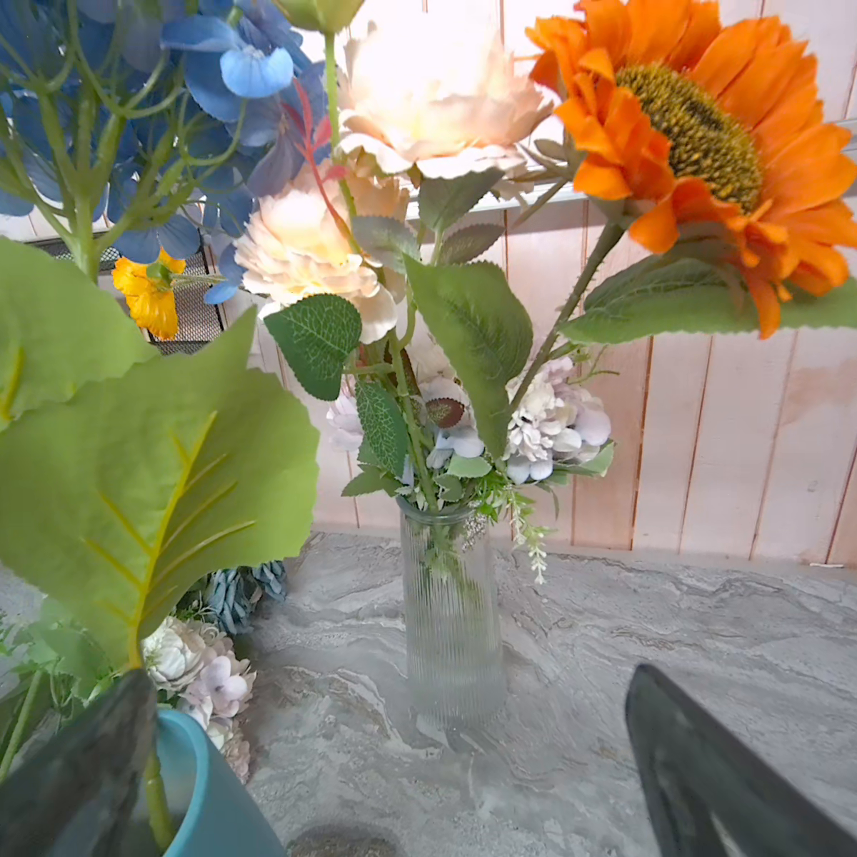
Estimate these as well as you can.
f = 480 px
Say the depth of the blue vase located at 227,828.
17.6 centimetres

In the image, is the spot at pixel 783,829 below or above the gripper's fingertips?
below

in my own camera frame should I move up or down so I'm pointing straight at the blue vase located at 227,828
down

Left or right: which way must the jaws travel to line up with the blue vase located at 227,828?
left

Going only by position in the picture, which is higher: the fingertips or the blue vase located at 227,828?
the fingertips

